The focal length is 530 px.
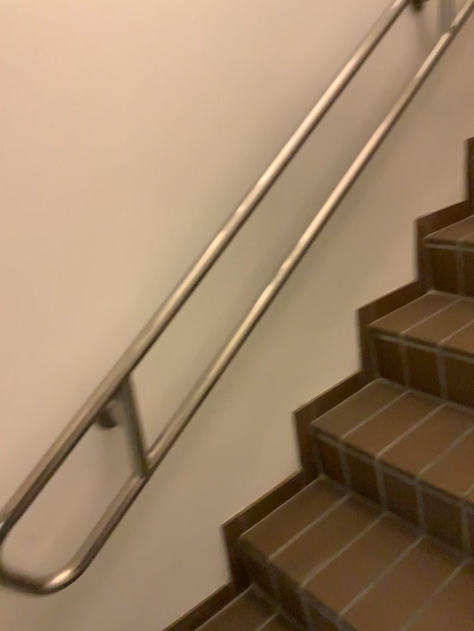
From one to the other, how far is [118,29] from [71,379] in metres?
0.61

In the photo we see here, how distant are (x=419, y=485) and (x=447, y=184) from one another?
3.20 feet

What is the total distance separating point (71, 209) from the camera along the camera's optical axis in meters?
0.89

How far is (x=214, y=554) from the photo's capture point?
130 centimetres

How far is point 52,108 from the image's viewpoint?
0.84m

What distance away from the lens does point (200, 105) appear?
3.34ft

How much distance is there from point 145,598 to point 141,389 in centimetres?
50

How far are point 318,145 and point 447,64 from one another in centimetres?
60

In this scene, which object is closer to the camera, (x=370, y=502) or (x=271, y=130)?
(x=271, y=130)

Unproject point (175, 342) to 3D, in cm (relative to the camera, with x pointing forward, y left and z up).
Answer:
(109, 12, -7)

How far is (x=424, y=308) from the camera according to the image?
154cm

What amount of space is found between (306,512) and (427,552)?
11.8 inches

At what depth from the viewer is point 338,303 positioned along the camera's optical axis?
4.70ft

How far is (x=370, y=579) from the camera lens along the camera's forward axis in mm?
1137

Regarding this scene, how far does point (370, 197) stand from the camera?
1.44 metres

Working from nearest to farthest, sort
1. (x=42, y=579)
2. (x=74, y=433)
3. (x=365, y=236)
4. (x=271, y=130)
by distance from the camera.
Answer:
1. (x=74, y=433)
2. (x=42, y=579)
3. (x=271, y=130)
4. (x=365, y=236)

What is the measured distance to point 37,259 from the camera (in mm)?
872

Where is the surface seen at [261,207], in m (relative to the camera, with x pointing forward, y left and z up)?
(1.18, -0.06, 0.23)

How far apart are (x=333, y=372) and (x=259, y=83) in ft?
2.55

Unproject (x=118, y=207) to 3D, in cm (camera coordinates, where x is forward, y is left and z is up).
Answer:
(95, 21, 18)

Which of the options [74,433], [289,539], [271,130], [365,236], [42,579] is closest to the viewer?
[74,433]

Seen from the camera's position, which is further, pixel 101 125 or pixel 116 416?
pixel 116 416

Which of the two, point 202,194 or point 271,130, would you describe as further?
point 271,130
